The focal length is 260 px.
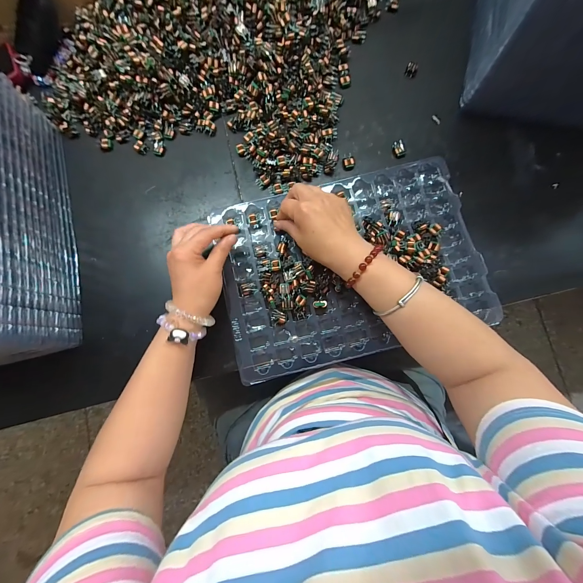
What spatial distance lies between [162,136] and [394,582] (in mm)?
527

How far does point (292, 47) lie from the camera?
363 mm

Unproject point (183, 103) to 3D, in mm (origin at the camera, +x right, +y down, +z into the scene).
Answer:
(-160, -280, 385)

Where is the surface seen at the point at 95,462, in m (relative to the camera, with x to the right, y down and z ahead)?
(-0.193, 0.168, 0.254)

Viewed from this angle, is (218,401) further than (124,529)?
Yes

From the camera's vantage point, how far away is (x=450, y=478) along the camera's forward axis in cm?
16.8

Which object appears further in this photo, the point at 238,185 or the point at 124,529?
the point at 238,185

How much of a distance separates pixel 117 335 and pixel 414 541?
383mm

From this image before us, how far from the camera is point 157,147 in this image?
1.270ft

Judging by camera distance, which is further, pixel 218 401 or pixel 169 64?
pixel 218 401

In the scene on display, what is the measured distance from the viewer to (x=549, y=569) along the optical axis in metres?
0.121

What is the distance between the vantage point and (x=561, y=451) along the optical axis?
169 mm

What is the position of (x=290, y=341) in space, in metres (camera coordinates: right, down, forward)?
(-0.001, 0.067, 0.343)

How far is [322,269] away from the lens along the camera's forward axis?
329 millimetres

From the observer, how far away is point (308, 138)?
1.196ft

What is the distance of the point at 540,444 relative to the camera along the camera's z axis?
17.5 centimetres

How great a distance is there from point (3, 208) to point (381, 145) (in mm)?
482

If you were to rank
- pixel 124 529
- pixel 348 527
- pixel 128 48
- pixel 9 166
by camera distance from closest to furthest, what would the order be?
1. pixel 348 527
2. pixel 124 529
3. pixel 9 166
4. pixel 128 48

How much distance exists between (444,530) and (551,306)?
1.220 metres

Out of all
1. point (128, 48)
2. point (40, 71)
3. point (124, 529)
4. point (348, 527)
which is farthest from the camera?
point (40, 71)

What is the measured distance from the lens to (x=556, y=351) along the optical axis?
3.269 ft

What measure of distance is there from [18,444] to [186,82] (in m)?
1.411

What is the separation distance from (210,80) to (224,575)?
527mm
